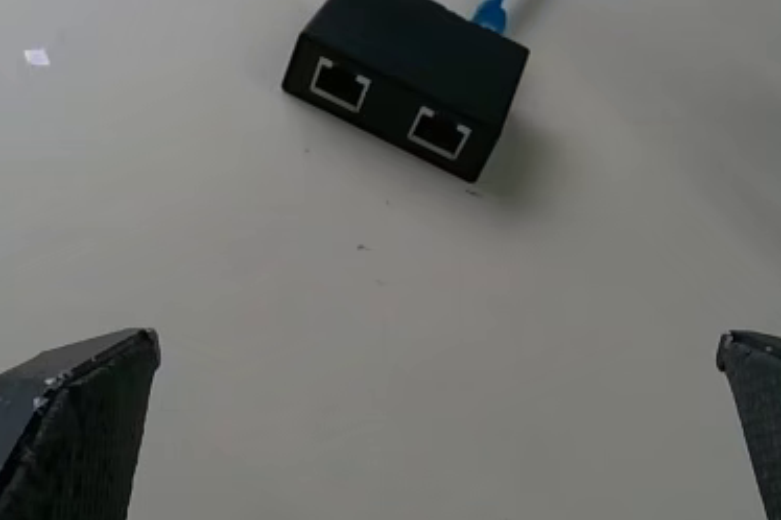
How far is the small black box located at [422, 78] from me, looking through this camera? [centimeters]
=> The depth is 21.3 centimeters.
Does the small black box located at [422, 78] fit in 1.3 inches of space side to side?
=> no
